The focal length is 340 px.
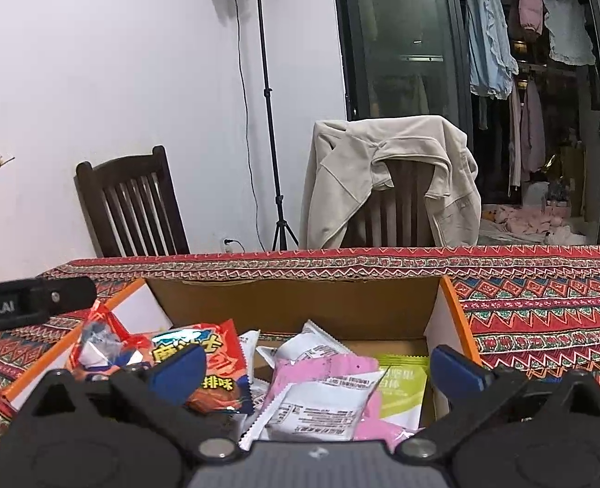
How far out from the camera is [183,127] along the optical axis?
1235 mm

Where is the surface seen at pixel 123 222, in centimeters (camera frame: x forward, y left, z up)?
(90.2, 51.1, 6.9)

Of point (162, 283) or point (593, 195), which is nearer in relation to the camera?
point (162, 283)

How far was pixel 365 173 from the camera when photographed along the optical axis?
1032 mm

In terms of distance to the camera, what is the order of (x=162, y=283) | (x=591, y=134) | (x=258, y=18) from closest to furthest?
(x=162, y=283)
(x=258, y=18)
(x=591, y=134)

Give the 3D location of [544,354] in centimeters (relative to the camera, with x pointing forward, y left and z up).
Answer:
(25.4, -23.2, -10.2)

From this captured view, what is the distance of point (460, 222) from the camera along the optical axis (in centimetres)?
99.5

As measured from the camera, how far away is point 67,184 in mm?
728

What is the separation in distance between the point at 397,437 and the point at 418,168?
96.4cm

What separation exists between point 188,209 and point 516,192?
9.804ft

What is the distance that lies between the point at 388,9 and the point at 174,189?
1.506m

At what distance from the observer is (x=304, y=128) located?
5.574 ft

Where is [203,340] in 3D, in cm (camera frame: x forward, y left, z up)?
(24.5, 7.3, -7.2)

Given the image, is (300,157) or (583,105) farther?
(583,105)

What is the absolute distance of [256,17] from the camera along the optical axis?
148.9 centimetres

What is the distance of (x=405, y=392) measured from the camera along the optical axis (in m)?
0.224

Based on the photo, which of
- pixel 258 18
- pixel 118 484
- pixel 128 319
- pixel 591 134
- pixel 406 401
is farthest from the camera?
pixel 591 134

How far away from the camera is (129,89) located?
932 millimetres

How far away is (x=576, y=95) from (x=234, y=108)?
11.305 feet

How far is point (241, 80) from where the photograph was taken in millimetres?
1576

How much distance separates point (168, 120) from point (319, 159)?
0.582 m

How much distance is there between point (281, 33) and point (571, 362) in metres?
1.804
